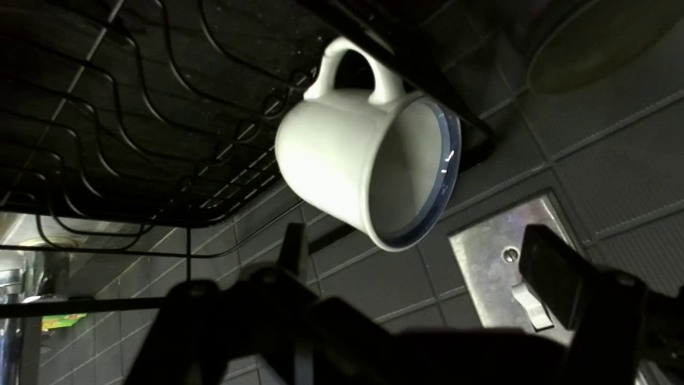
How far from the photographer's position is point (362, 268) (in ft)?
0.990

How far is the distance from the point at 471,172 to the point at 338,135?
0.319ft

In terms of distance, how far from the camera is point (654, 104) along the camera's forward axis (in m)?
0.197

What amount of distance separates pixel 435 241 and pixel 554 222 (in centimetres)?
7.5

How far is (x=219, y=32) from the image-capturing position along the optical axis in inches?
8.81

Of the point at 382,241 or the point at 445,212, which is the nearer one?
the point at 382,241

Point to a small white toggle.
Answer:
(532,305)

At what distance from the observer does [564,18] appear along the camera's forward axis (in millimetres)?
139

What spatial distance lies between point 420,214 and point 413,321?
75mm

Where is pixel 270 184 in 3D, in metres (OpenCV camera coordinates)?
(-0.069, -0.008, 0.375)

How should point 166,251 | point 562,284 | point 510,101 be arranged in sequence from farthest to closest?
point 166,251, point 510,101, point 562,284

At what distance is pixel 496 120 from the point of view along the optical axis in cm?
24.8

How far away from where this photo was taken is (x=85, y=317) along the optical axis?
67.4 cm

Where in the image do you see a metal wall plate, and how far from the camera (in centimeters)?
(483, 262), 23.7 centimeters

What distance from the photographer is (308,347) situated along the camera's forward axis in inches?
3.59

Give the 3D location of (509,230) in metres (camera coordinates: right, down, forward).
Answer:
(0.098, 0.022, 0.230)

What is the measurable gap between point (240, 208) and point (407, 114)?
0.741ft

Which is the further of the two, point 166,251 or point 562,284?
point 166,251

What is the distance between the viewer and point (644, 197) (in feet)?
0.635
